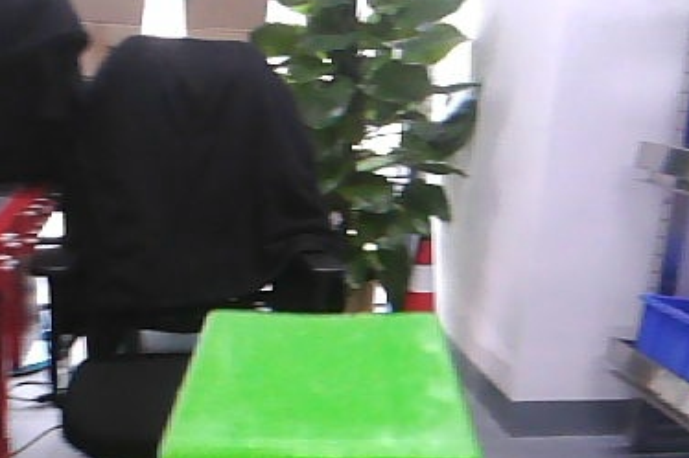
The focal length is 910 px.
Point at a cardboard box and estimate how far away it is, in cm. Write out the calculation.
Position in the image: (221, 13)
Edge pixels: (187, 11), (264, 15)
Size in the image = √((264 - 187)² + (15 - 11)²) = 77 px
Actual size ≈ 23.2 cm
Distance from the camera = focal length · actual size / size in the image = 910 · 23.2 / 77 = 274.2 cm
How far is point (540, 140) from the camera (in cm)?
244.3
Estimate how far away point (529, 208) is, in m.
2.500
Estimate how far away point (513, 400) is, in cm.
260.4
